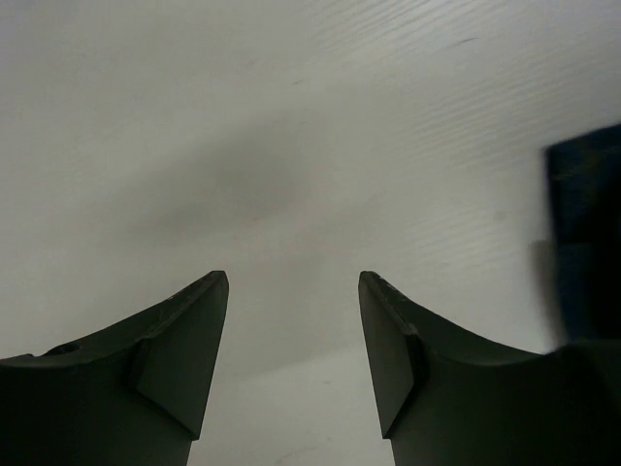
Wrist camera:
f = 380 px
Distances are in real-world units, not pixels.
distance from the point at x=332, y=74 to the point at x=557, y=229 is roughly 0.14 m
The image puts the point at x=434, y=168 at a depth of 0.19 m.
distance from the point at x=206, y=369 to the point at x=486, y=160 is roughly 0.16 m
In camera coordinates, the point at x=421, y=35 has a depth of 0.17 m.
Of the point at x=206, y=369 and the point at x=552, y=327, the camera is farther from the point at x=552, y=327.
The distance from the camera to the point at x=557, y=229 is 0.20 m.
